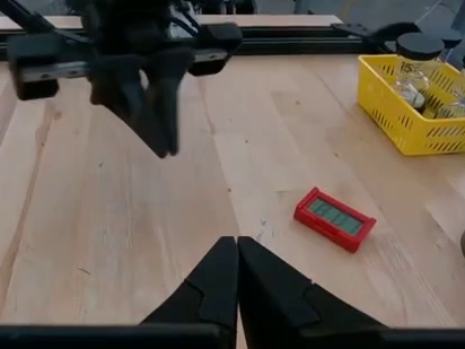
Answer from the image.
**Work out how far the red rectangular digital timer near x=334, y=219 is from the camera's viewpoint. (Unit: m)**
0.33 m or so.

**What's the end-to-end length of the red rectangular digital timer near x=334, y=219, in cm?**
Maybe 6 cm.

